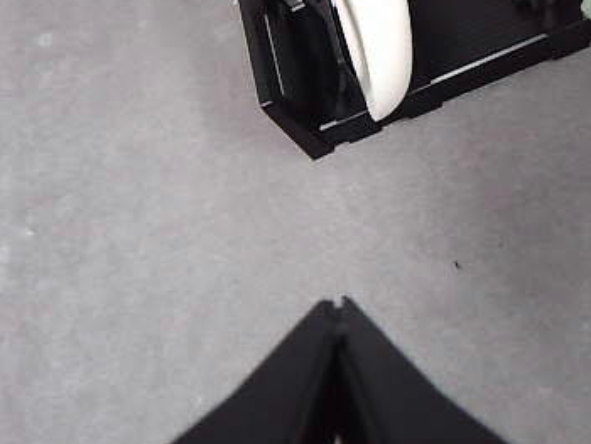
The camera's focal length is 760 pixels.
Q1. What's the camera depth reading for the point at (456,58) (meters)? No need to be exact. Answer in JSON.
A1. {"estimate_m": 0.49}

Q2. Which is farther out, the point at (436,26) or the point at (569,291)? Answer in JSON.
A2. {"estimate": "point at (436,26)"}

Q3. What's the range from the camera to the point at (146,341) (meters)? No need to be exact. Answer in JSON.
A3. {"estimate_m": 0.53}

Q4. whether the point at (272,434) is farther from the viewer than the point at (259,63)
Answer in JSON.
A4. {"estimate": false}

Q5. distance from the point at (259,63) to the point at (146,341) (meters)? No need to be exact. Answer in JSON.
A5. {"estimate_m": 0.20}

Q6. What's the distance from my viewpoint to the point at (271,301) (meters)? No need to be exact. Answer in JSON.
A6. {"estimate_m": 0.50}

